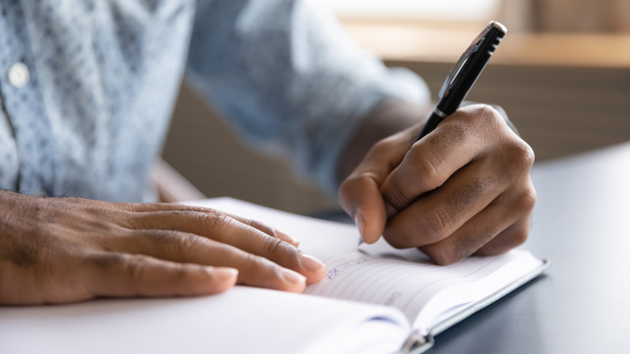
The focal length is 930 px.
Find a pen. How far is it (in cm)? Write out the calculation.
Position in the image: (464, 77)
Endpoints: (359, 244), (497, 23)
Span in pixels = √((497 - 359)² + (244 - 23)²) = 261 px
Physical span ≈ 12.7 cm
Depth = focal length × physical span / span in pixels = 930 × 12.7 / 261 = 45.3 cm
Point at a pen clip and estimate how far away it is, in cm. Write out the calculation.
Position in the image: (462, 62)
Endpoints: (438, 95), (489, 25)
Span in pixels = √((489 - 438)² + (95 - 25)²) = 87 px
Physical span ≈ 4.2 cm
Depth = focal length × physical span / span in pixels = 930 × 4.2 / 87 = 44.9 cm
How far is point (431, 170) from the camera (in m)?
0.422
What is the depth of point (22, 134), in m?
0.597
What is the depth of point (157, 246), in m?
0.394
